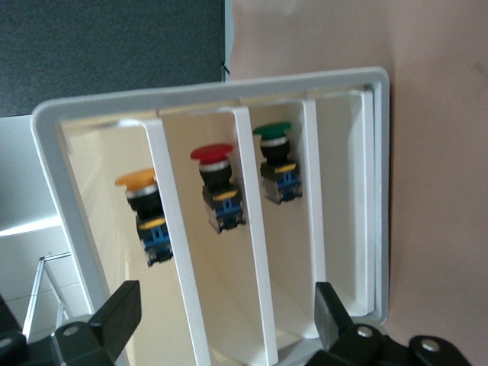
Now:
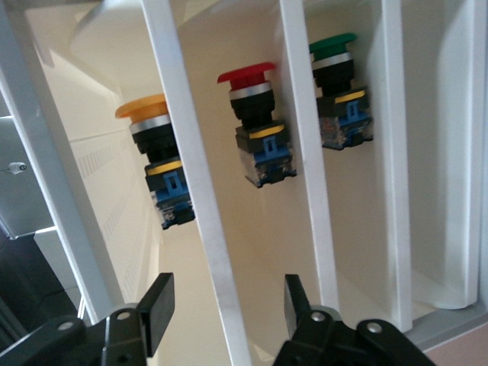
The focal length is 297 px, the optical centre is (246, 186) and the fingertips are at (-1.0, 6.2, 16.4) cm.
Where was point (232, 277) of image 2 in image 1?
[198, 301]
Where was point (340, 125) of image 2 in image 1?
[278, 187]
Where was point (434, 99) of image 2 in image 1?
[346, 166]
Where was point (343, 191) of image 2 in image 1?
[282, 228]
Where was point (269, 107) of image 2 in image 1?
[227, 177]
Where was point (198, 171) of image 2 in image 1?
[178, 232]
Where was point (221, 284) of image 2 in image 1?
[190, 305]
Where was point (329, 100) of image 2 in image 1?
[271, 169]
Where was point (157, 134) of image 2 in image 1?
[146, 199]
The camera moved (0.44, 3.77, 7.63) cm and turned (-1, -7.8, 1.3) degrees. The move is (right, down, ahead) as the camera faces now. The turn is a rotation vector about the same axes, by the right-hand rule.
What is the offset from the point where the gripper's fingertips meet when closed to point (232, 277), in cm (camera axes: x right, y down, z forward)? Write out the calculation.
Match in image 1: (198, 301)
Lens distortion: small
Without the rotation = (198, 301) rotated by (1, 7.8, -1.3) degrees = (242, 294)
Shift in y = 294 - 277 = 17 px
Pixels from centre = 294 - 186 = 108 px
Depth = (focal length × move down - pixels from centre × move ahead) / shift = (297 × 3.77 - 108 × 7.63) / 17 = (1119.69 - 824.04) / 17 = 295.65 / 17 = 17.4 cm
Right of the camera = (x - centre x) × depth / focal length = (232 - 246) × 17.4 / 297 = -0.8 cm
Down from the camera = (y - centre y) × depth / focal length = (277 - 186) × 17.4 / 297 = 5.3 cm
From the fingertips = (right, down, depth) - fingertips = (-0.8, 5.3, 17.4) - (-1.0, 6.2, 16.4) = (0.2, -0.9, 1.0) cm
Between the fingers? maybe
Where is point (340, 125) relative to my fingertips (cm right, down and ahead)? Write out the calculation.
Match in image 1: (278, 187)
Lens distortion: small
Without the rotation = (278, 187) rotated by (1, 7.8, -1.3) degrees = (320, 181)
Shift in y = 181 - 125 = 56 px
Pixels from centre = 181 - 186 = -5 px
Depth = (focal length × move down - pixels from centre × move ahead) / shift = (297 × 3.77 - (-5) × 7.63) / 56 = (1119.69 - (-38.15)) / 56 = 1157.84 / 56 = 20.7 cm
Right of the camera = (x - centre x) × depth / focal length = (340 - 246) × 20.7 / 297 = 6.6 cm
Down from the camera = (y - centre y) × depth / focal length = (125 - 186) × 20.7 / 297 = -4.3 cm
From the fingertips = (right, down, depth) - fingertips = (6.6, -4.3, 20.7) - (-1.0, 6.2, 16.4) = (7.6, -10.5, 4.3) cm
Between the fingers? no
